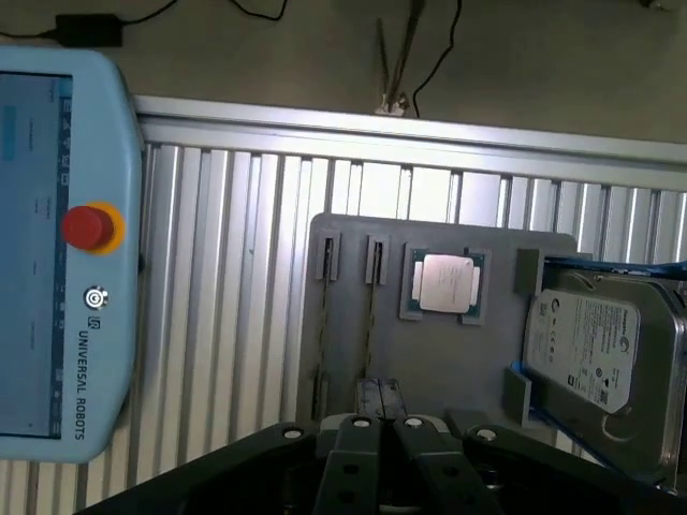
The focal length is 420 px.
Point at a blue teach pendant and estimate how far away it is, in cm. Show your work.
Pixel: (54, 258)
Edges: (71, 49), (71, 462)
Size in the image = 462 - 49 = 413 px
Actual size ~ 29.5 cm
Depth = focal length * actual size / size in the image = 420 * 29.5 / 413 = 30.0 cm
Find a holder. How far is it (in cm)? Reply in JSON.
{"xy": [450, 365], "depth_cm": 33.1}
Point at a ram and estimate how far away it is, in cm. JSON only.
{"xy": [371, 326], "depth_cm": 32.6}
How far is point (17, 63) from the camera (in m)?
0.293
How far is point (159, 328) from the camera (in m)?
0.341
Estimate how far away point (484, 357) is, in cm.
33.1
